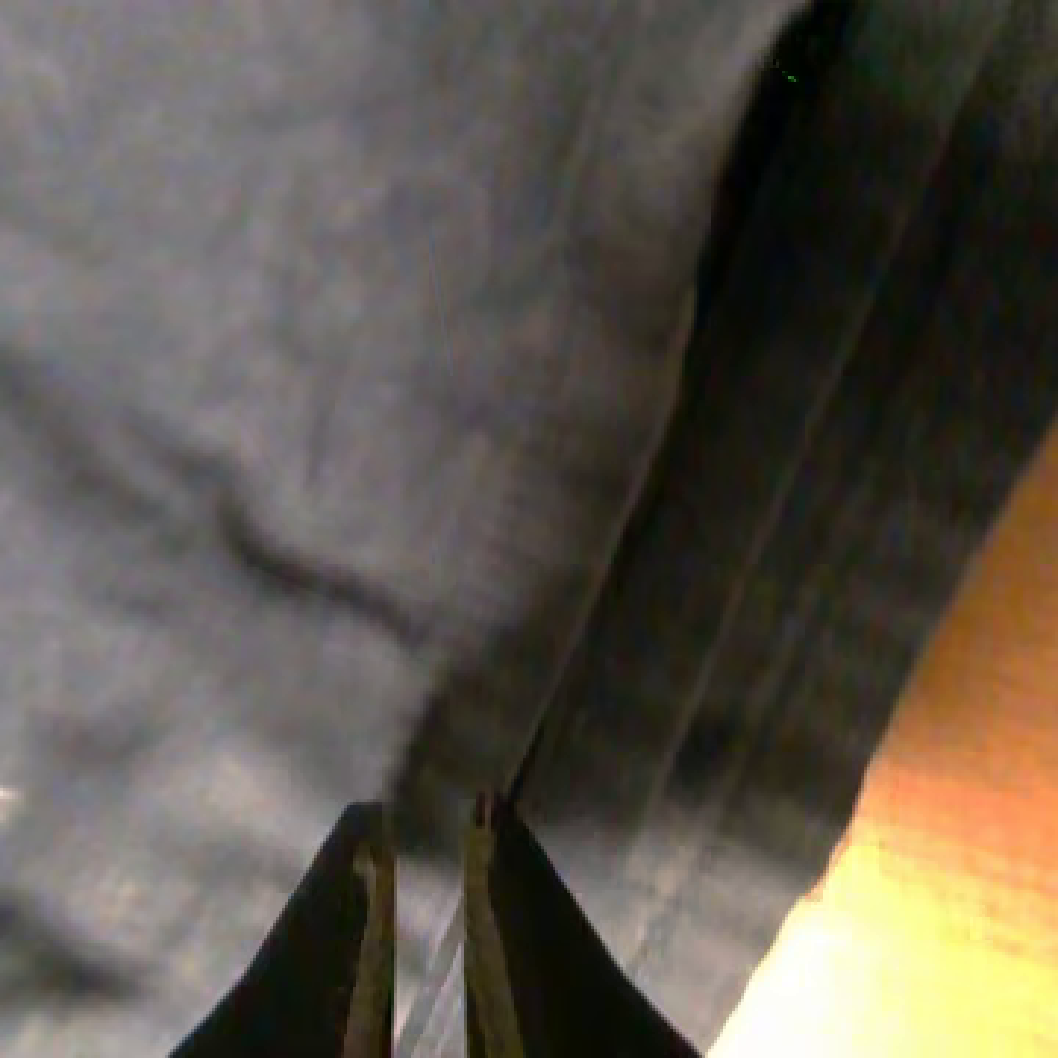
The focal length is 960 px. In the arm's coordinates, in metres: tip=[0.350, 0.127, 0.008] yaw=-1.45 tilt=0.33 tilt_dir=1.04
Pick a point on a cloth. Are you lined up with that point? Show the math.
Cloth: at (86, 368)
Spot straight below the gripper: (456, 796)
Gap right in the picture ~ -0.045 m
Gap up in the picture ~ 0.048 m
Picture right, in the arm's axes = (cos(yaw), sin(yaw)) = (cos(-1.45), sin(-1.45)) = (0.121, -0.993)
Picture up, in the arm's axes = (-sin(yaw), cos(yaw)) = (0.993, 0.121)
Move = gap right * picture right + gap up * picture up = -0.045 * (0.121, -0.993) + 0.048 * (0.993, 0.121) = (0.042, 0.050) m
New position = tip + move = (0.350, 0.127) + (0.042, 0.050) = (0.392, 0.177) m
Distance to move = sqrt(0.042**2 + 0.050**2) = 0.065 m
Lined up (within 0.02 m)? 0.065 >= 0.02, so no
